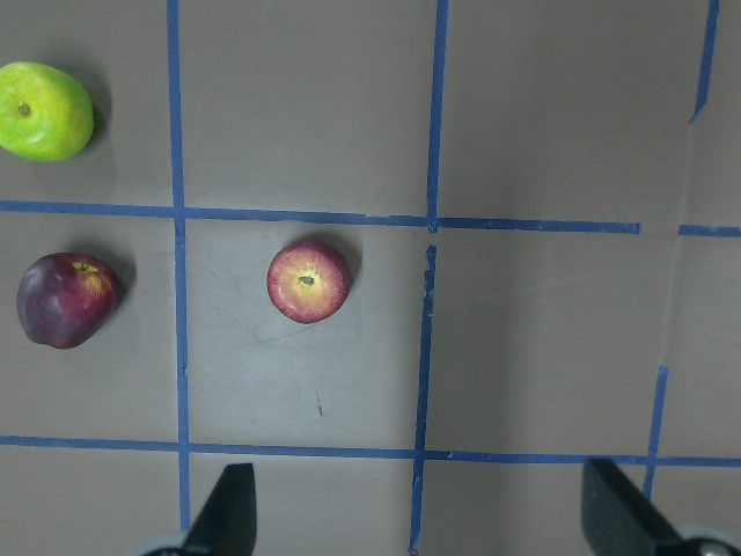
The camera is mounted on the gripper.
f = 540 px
Prompt: How much reach is still needed along the approach axis to get level with the red apple @ (67,290)? Round it. Tell me briefly.
Response: Estimated 30 cm.

Prompt: Is the red apple @ (67,290) located on the left relative to the gripper in this image? True or false?
Response: true

Prompt: For the next grasp on the lime-green round apple @ (44,103), shift left or shift right? Tell me briefly.
Response: left

Prompt: Question for the scene: gripper goes 18 cm ahead in its facing direction — is the lime-green round apple @ (44,103) still beyond it? True or false?
Response: true

Prompt: In the wrist-mounted camera's picture, how far above or below the tool's aim does the lime-green round apple @ (44,103) appear? Round it. Tell me briefly.
Response: Target offset 17 cm up.

